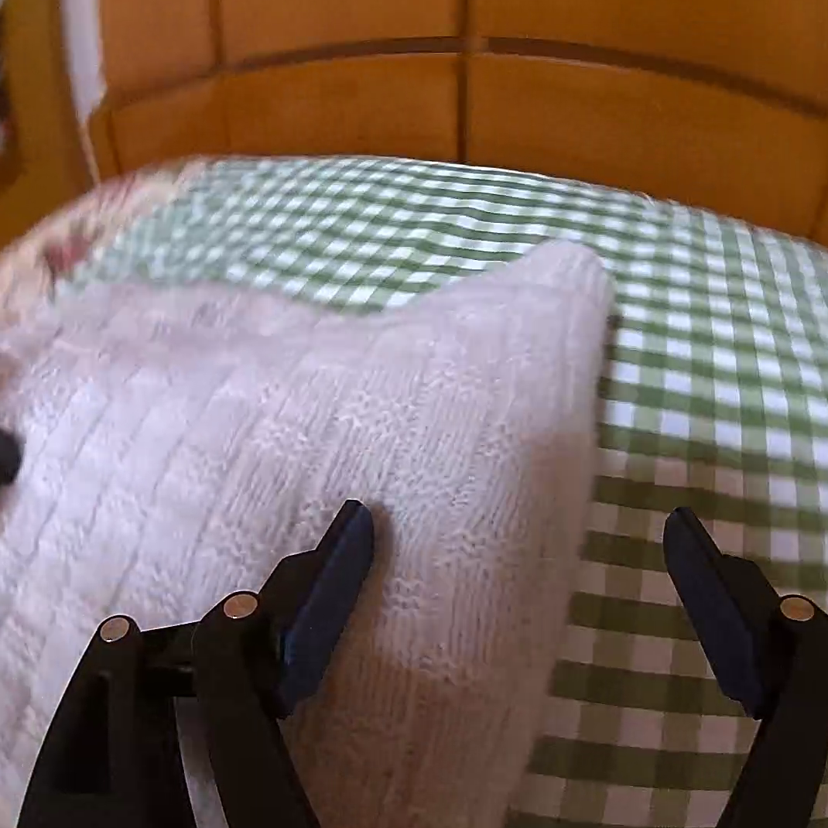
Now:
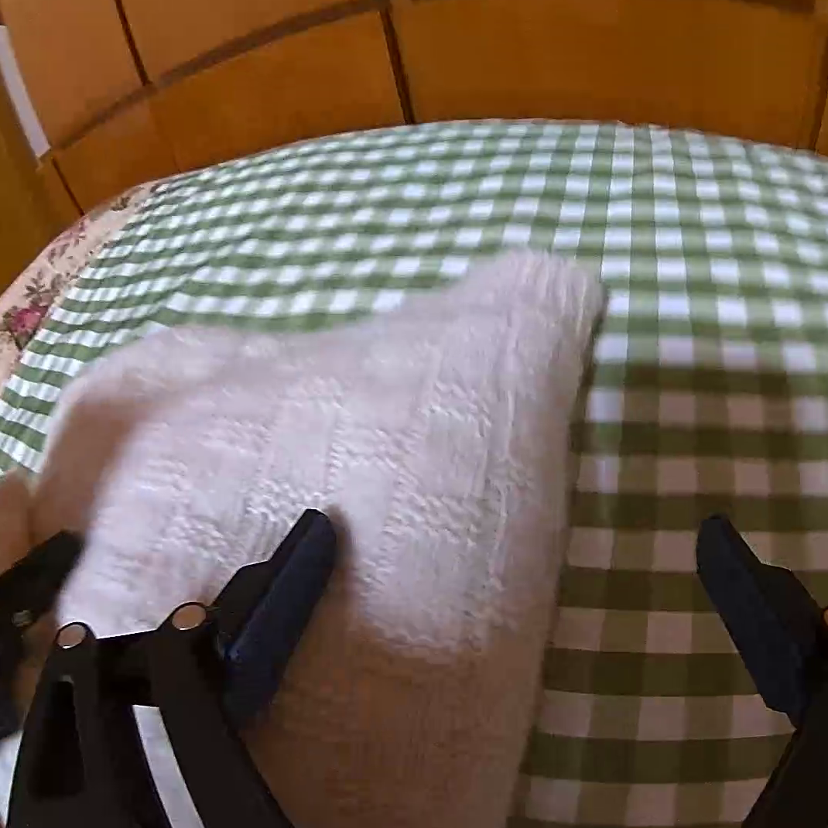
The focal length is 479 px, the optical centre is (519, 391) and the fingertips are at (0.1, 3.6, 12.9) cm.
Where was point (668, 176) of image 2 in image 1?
[684, 246]
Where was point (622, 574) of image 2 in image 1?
[614, 601]
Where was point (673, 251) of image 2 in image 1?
[682, 311]
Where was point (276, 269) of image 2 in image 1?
[335, 262]
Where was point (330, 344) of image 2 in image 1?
[392, 325]
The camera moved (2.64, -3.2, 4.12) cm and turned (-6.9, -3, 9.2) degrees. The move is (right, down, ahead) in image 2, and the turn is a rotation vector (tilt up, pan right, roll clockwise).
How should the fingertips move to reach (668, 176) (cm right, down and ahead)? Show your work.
In image 1: (684, 246)
Lens distortion: too large to triangulate
Estimated depth ~ 29.1 cm
Right of the camera ~ 10.2 cm
Down from the camera ~ -14.6 cm
From the fingertips = (right, down, depth) - fingertips = (10.2, -14.6, 29.1) - (0.1, 3.6, 12.9) = (10.1, -18.2, 16.2) cm
If I closed now, would that point be between the fingertips? no
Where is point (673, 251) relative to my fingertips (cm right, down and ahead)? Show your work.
In image 1: (682, 311)
Lens distortion: too large to triangulate
Estimated depth ~ 24.4 cm
Right of the camera ~ 8.4 cm
Down from the camera ~ -7.7 cm
From the fingertips = (right, down, depth) - fingertips = (8.4, -7.7, 24.4) - (0.1, 3.6, 12.9) = (8.3, -11.3, 11.5) cm
If I closed now, would that point be between the fingertips? no
